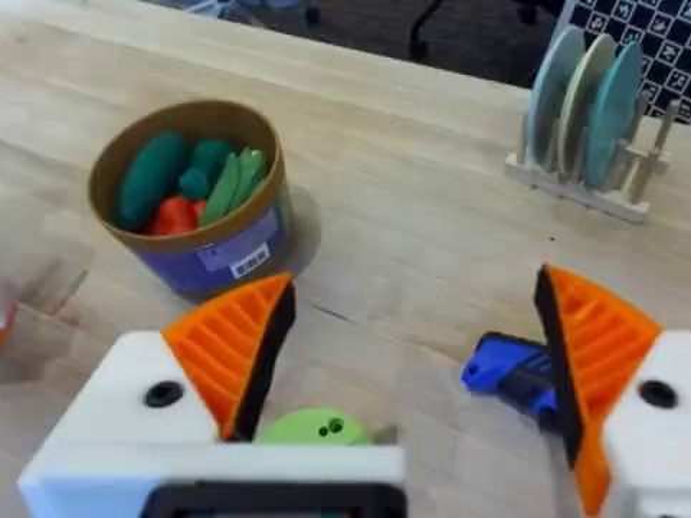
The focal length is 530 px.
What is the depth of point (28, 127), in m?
0.57
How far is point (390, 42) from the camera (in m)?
2.03
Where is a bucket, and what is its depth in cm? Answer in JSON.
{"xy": [196, 194], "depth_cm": 40.9}
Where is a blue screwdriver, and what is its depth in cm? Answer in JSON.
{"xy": [514, 370], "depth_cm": 34.3}
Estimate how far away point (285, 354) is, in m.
0.40
